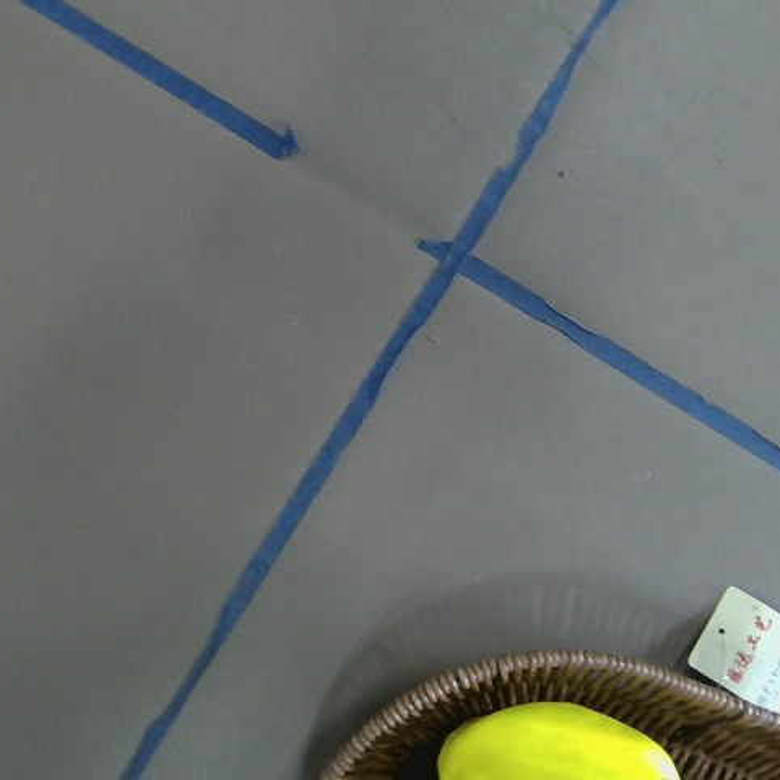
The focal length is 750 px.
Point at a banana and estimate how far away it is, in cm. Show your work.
Pixel: (541, 740)
Edges: (446, 741), (654, 741)
Size in pixels = 654 - 446 = 208 px
Actual size: about 8.1 cm
Depth = focal length * actual size / size in pixels = 750 * 8.1 / 208 = 29.2 cm
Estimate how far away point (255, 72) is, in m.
0.338
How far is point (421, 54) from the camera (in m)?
0.339
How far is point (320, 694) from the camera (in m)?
0.346
